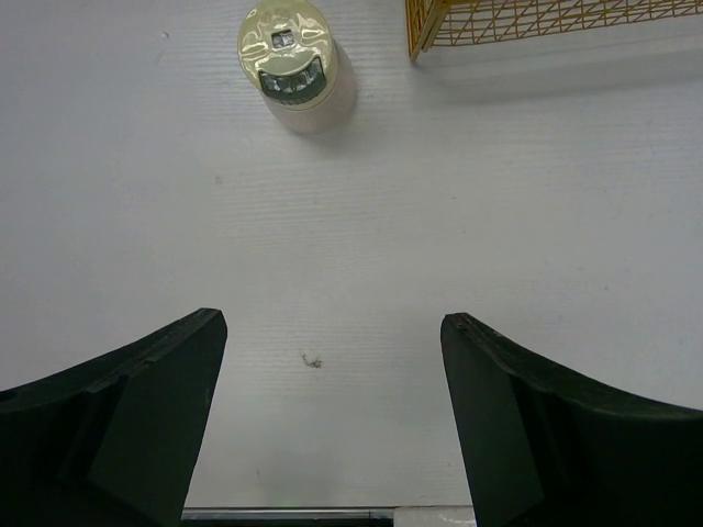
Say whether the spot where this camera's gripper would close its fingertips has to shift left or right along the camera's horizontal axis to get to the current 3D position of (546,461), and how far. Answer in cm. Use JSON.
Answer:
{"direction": "right", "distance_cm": 4.0}

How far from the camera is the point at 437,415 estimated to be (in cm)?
35.6

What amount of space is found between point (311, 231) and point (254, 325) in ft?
0.296

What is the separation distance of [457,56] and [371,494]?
1.179 ft

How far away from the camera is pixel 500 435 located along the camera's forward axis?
3.73 inches

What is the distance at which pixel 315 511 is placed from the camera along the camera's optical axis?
38.2 centimetres

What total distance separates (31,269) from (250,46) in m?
0.275

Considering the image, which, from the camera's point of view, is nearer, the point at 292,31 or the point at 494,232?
the point at 292,31

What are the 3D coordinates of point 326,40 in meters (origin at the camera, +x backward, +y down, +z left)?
(-0.202, -0.109, 0.010)

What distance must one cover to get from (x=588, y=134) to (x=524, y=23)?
0.293 feet

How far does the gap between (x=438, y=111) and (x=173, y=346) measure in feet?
0.863

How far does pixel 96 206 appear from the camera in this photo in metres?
0.331

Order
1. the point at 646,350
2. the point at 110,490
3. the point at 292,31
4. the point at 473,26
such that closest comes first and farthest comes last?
the point at 110,490, the point at 292,31, the point at 473,26, the point at 646,350

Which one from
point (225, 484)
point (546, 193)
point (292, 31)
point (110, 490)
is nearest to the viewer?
point (110, 490)

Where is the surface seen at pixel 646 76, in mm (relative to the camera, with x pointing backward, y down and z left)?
(-295, -135, -208)

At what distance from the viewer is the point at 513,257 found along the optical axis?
0.326 metres

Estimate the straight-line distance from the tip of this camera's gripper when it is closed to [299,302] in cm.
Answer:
19.4

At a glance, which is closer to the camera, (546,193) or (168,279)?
(546,193)

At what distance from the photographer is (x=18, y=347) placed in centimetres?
36.0

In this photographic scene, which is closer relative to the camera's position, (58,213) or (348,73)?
(348,73)

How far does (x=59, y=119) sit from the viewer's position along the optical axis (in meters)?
0.318

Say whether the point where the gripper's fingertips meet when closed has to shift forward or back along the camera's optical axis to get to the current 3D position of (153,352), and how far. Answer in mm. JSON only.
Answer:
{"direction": "back", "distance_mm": 50}

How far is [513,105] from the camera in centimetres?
30.3

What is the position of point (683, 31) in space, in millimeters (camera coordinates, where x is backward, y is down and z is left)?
(-289, -162, -228)

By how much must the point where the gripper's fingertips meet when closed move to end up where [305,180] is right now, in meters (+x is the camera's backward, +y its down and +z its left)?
(-0.171, -0.084, 0.025)

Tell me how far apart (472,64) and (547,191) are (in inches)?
4.18

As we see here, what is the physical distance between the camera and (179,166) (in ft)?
1.056
